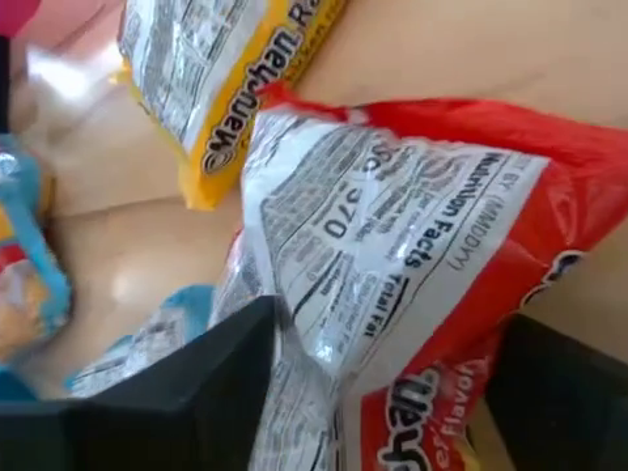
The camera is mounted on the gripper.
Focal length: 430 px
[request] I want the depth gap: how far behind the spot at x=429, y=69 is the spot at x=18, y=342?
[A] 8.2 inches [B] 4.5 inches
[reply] A
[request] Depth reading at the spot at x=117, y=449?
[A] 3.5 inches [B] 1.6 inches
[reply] B
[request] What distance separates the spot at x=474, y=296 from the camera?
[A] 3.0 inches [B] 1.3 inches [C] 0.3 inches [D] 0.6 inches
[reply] A
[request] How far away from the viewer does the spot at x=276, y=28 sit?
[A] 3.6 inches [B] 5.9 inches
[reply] B
